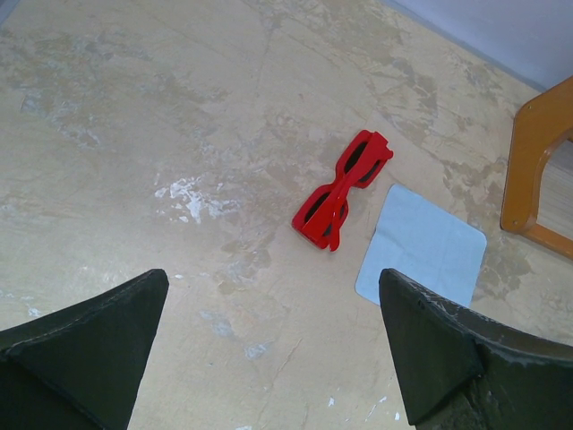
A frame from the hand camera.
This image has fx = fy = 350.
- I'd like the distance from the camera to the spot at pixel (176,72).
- Approx. 35.5 centimetres.
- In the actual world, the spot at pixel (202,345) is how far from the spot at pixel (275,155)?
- Approx. 19.7 centimetres.
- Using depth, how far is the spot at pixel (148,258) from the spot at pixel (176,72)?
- Approx. 19.1 centimetres.
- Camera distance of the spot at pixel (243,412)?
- Approx. 30.2 centimetres.
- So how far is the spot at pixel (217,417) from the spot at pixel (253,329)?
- Approx. 7.8 centimetres.
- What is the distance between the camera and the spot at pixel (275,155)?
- Approx. 36.4 centimetres.
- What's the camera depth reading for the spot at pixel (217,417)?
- Approx. 29.6 centimetres.
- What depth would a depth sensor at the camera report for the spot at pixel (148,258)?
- Approx. 30.8 centimetres.
